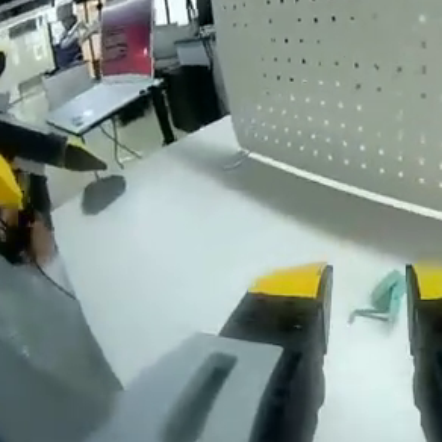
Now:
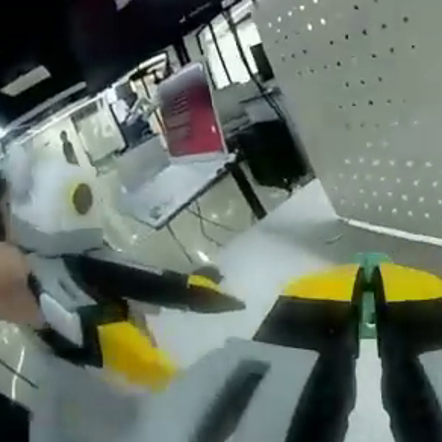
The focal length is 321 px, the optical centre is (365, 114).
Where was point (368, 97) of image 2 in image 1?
[285, 35]
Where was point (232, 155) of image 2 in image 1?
[157, 80]
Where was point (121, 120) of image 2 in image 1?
[56, 42]
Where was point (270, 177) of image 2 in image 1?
[185, 117]
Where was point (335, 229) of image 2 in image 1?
[234, 158]
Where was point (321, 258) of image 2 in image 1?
[219, 182]
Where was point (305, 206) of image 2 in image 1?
[211, 137]
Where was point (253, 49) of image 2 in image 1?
out of view
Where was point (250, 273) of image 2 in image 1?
[153, 187]
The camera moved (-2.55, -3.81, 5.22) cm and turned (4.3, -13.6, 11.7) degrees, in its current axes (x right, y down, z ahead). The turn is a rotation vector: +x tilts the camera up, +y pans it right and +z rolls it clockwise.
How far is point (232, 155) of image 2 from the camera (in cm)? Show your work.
Same point in image 1: (157, 80)
Lens distortion: too large to triangulate
Depth ≈ 70.2 cm
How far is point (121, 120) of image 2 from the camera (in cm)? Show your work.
Same point in image 1: (56, 42)
Lens distortion: too large to triangulate
Depth ≈ 405.7 cm
